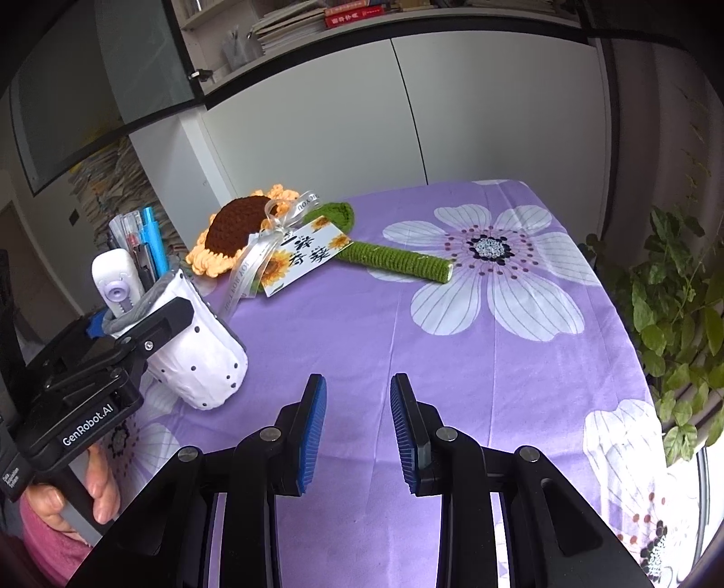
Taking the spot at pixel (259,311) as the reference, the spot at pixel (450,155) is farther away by 10.1 in.
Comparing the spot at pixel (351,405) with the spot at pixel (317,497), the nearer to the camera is the spot at pixel (317,497).
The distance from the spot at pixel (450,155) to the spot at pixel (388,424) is 24.0 in.
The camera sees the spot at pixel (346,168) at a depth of 24.5 in.
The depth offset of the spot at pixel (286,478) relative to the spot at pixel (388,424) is -4.2 in.
